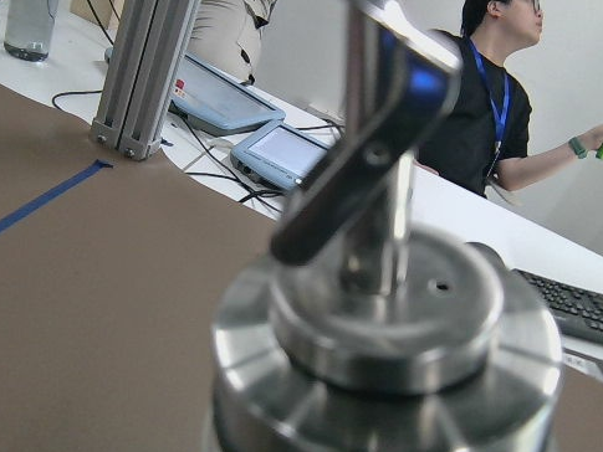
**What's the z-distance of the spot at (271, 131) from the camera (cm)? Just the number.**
104.8

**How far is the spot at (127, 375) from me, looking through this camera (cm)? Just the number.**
39.1

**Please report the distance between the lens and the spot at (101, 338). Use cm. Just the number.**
40.8

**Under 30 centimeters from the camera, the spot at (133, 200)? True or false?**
false

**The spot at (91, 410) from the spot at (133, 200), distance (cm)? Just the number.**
24.8

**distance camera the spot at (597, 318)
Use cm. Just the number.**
96.0

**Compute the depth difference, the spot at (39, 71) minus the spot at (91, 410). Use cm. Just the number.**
58.8

